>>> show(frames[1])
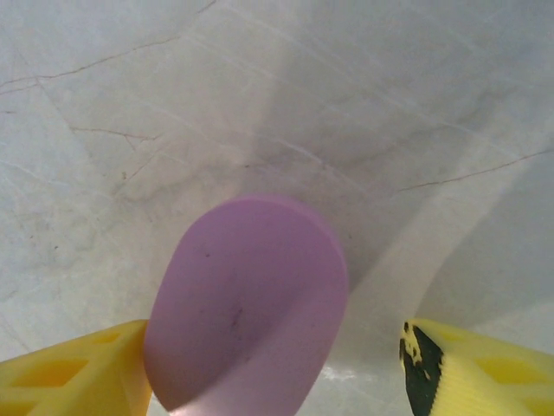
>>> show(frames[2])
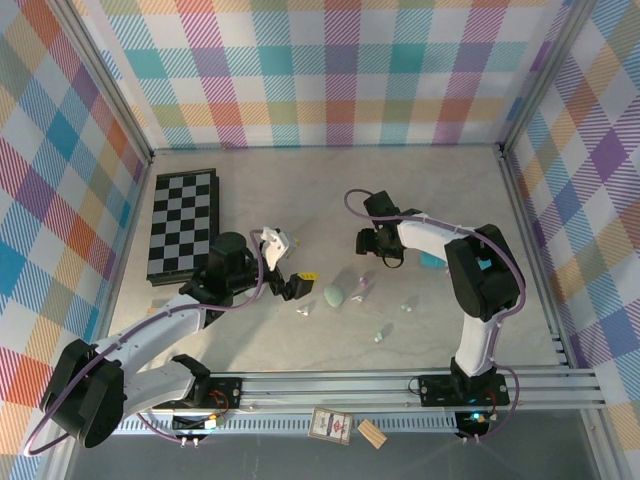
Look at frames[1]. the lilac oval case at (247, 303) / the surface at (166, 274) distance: 0.021 metres
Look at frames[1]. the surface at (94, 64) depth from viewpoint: 0.097 metres
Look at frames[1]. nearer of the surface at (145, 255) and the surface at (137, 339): The surface at (137, 339)
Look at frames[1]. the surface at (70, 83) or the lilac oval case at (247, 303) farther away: The surface at (70, 83)
